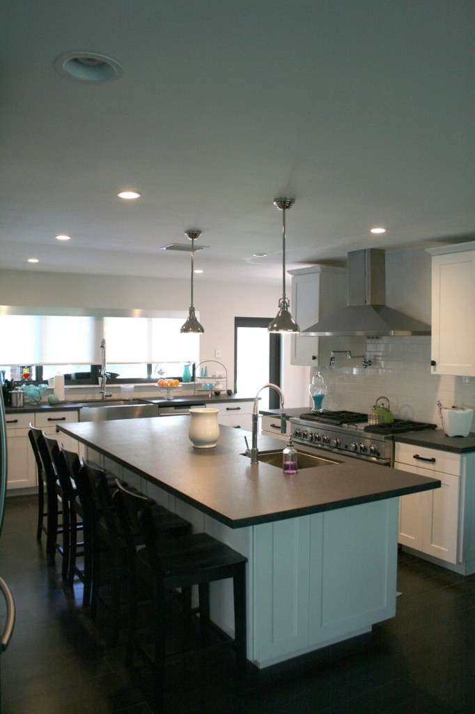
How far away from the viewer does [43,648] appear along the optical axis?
2.87 meters

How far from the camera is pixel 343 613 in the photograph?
2.78 metres

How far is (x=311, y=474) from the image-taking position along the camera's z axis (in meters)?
2.94

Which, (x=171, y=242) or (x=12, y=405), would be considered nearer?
(x=171, y=242)

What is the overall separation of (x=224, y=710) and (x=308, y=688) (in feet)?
1.34

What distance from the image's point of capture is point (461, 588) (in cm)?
367

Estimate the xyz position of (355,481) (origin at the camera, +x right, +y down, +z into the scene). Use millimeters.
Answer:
(583, 614, 2766)

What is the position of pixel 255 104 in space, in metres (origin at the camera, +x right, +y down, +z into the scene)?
(0.06, -0.88, 1.95)

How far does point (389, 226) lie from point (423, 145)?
1653 mm

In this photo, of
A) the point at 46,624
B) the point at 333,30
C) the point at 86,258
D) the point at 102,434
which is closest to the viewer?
the point at 333,30

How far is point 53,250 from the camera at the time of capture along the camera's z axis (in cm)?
500

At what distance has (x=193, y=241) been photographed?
14.9 ft

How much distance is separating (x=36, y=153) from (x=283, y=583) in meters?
2.24

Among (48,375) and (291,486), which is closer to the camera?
(291,486)

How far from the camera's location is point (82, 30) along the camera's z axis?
4.87 ft

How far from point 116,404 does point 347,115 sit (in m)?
5.00

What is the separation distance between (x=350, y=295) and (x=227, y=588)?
319 cm

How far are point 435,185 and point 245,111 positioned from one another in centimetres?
133

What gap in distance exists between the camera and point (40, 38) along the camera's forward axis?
1520 mm

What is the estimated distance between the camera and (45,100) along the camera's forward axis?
1925 millimetres

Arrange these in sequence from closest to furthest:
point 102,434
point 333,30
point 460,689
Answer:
point 333,30, point 460,689, point 102,434

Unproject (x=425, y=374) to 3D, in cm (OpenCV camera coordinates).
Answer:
(164, 15, 489)

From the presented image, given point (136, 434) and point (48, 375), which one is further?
point (48, 375)
